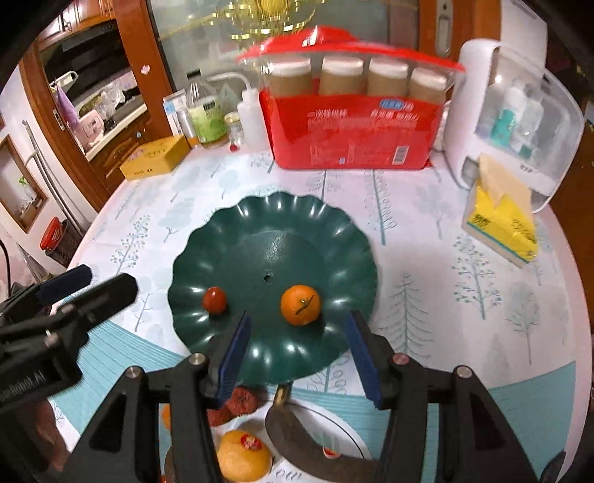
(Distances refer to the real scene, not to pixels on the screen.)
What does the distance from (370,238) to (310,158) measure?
0.545 feet

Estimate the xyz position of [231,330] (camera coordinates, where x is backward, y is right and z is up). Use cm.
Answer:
(-9.8, -3.0, -3.4)

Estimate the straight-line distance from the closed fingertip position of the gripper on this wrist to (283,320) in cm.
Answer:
10.9

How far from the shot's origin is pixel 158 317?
0.820 feet

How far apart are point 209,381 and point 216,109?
503 mm

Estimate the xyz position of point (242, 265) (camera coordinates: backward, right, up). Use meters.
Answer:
(-0.275, -0.068, -0.012)

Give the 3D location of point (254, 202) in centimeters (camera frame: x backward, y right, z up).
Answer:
(-30.7, -6.1, 7.4)

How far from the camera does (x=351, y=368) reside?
0.20m

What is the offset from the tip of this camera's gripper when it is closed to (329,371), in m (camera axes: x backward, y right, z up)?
(-0.075, 0.030, -0.078)

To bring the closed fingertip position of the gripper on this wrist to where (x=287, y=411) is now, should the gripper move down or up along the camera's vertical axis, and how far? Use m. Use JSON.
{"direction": "down", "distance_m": 0.105}

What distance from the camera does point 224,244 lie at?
0.29 meters

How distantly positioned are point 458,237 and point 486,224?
4.9 cm

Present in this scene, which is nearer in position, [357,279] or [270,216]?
[357,279]

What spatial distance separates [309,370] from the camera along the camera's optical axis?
18.5cm

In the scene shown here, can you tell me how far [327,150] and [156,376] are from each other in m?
0.35

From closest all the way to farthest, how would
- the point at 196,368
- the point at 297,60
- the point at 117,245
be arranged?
the point at 196,368, the point at 297,60, the point at 117,245

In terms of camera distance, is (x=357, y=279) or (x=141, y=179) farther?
(x=141, y=179)

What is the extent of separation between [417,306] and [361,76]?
0.30 meters

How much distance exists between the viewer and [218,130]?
1.407 ft

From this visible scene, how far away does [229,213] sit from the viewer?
0.30 metres

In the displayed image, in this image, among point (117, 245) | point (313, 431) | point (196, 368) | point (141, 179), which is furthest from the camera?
point (141, 179)

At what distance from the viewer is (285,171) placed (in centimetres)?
37.9

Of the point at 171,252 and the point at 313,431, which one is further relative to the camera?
the point at 171,252

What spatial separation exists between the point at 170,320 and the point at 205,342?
71 millimetres

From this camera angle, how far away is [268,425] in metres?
0.16

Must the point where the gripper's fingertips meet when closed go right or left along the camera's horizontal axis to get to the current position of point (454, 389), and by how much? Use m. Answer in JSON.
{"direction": "right", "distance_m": 0.055}

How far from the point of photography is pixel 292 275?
259 mm
